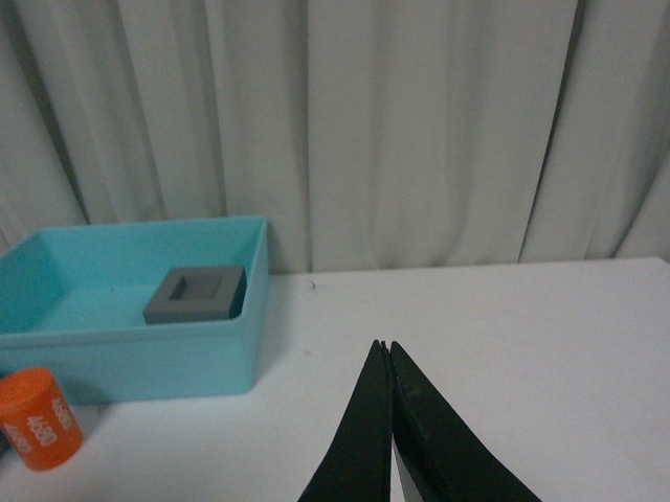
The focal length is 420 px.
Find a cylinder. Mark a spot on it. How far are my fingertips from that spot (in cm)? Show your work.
Where the fingertips would meet: pixel (368, 349), depth ~ 10.0 cm
Cylinder: pixel (39, 419), depth ~ 34.1 cm
Forward = object depth - fingertip depth = 34.1 - 10.0 = 24.1 cm
Right of the fingertips ~ -25.3 cm
Down from the fingertips ~ 11.3 cm
Straight-line distance = sqrt(forward**2 + right**2 + down**2) = sqrt(24.1**2 + (-25.3)**2 + 11.3**2) = 36.7 cm
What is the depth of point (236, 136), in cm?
51.5
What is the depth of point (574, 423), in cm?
39.9
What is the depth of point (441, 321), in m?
0.532
